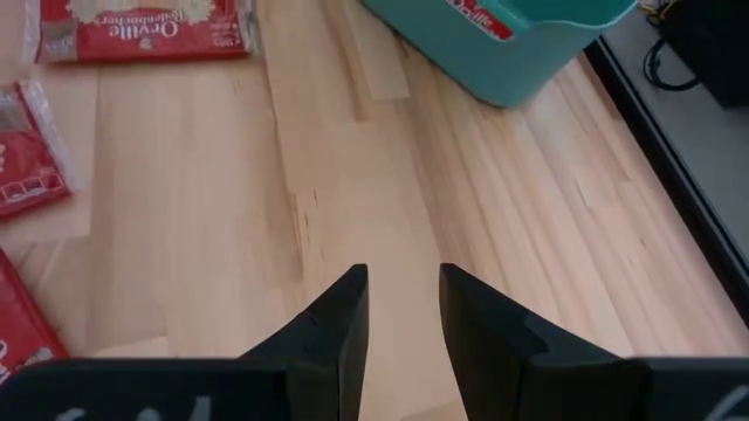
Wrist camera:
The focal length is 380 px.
Does a leftward nudge carry the red packet at x=35, y=174 away from the centre or toward the centre of the image? -> away from the centre
Is the red packet at x=35, y=174 closest to the right or left edge of the photo? -> left
